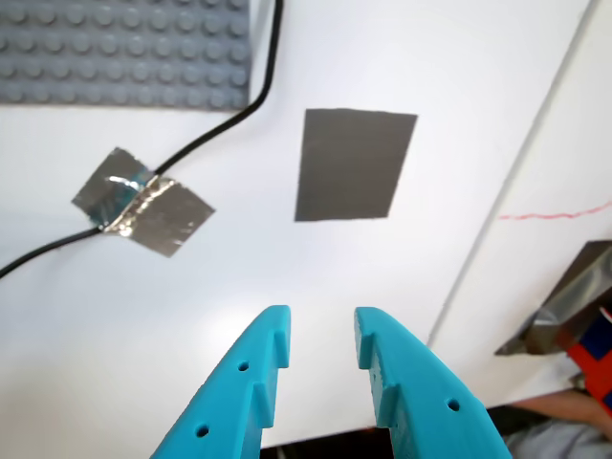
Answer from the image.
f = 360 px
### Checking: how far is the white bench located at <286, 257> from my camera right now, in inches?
About 6.9 in from the camera.

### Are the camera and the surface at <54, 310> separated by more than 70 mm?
Yes.

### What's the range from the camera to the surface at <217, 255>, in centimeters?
Close to 16.6 cm.

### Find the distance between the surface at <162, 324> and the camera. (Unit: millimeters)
I'd say 190 mm.

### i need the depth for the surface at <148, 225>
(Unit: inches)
Approximately 5.8 in.

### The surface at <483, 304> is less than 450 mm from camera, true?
Yes.

